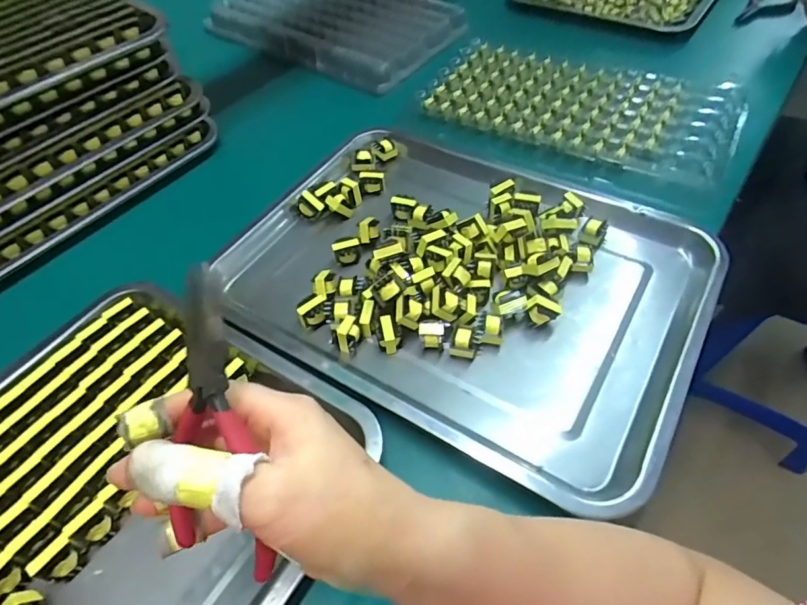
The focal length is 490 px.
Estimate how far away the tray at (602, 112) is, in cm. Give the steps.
Edge pixels: (429, 86), (739, 139)
Actual span ~ 37.3 cm
Apparent span = sqrt((739 - 429)**2 + (139 - 86)**2) = 314 px
Depth = focal length * actual span / apparent span = 490 * 37.3 / 314 = 58.2 cm
